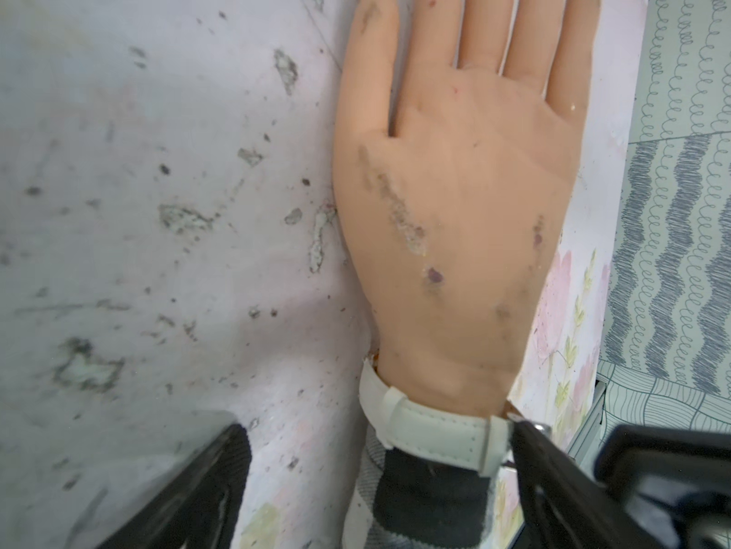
(1) depth from camera for the spot at pixel (165,276)
(in m) Number only.
Solution: 0.079
(2) Am I right that the spot at pixel (393,490) is closer to the camera than the spot at pixel (244,92), or not? (yes/no)
Solution: no
(3) Which is more close to camera, the spot at pixel (540,348) or the spot at pixel (369,54)?
Solution: spot at pixel (369,54)
(4) I want to know how far the spot at pixel (527,314) is from the camera. (in m) Number only.
Solution: 0.108
(5) Could you estimate how far the spot at pixel (285,297) is from the camera in m? Number only.
Solution: 0.100
(6) How far apart, point to point, are the spot at pixel (244,92) and the spot at pixel (540,348) in m? Number only.
Solution: 0.292
